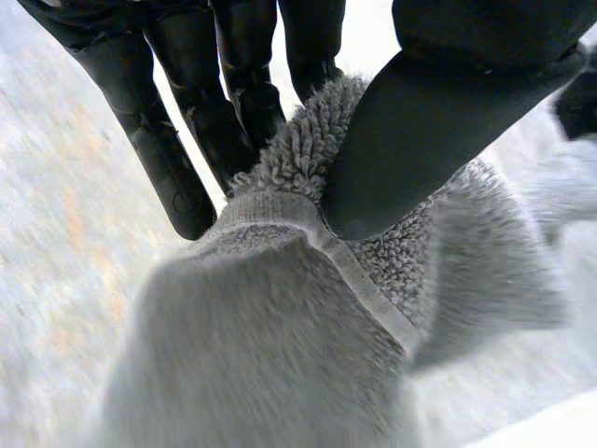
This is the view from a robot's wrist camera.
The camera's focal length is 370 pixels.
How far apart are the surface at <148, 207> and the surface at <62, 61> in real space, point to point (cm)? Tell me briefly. Measured point to point, the surface at <148, 207> and the surface at <62, 61> are 30.1 cm apart.
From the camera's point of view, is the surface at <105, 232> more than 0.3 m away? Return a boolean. true
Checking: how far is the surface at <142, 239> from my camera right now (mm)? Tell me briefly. The z-distance from the camera to the surface at <142, 239> is 637 mm.
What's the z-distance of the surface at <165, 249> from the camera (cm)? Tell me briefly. The surface at <165, 249> lies at roughly 64.3 cm from the camera.
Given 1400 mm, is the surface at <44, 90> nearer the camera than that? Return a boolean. true
